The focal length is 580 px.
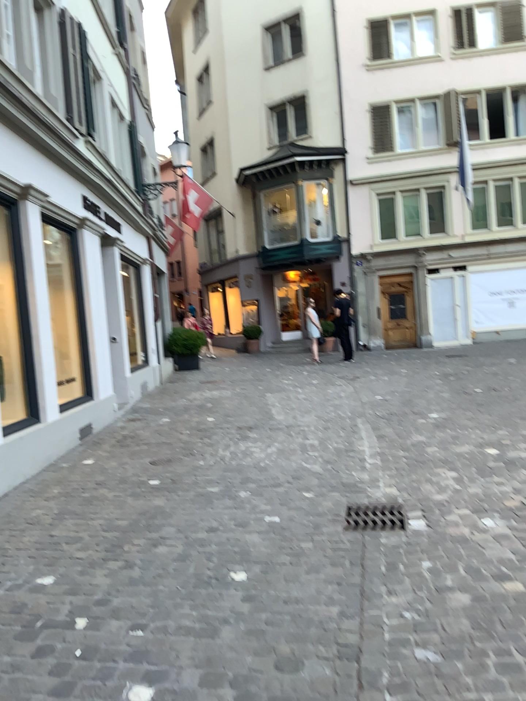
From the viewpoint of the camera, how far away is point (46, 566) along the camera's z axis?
3.16 m

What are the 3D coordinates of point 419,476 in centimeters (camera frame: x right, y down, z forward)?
(119, 101, 442)

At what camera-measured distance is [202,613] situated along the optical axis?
2.57 m

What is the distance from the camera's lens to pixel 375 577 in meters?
2.84

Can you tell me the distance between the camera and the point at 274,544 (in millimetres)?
3342

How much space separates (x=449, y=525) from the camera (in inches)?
135

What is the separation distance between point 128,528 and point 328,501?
1364 mm

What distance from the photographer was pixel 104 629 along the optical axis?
247 centimetres

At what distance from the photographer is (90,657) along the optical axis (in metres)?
2.28

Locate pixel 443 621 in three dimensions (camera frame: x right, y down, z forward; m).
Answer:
(0.74, 1.14, 2.38)

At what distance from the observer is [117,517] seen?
392 centimetres

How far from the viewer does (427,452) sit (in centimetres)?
498

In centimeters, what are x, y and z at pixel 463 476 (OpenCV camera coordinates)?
(148, 98, 429)

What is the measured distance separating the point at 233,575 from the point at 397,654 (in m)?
1.01
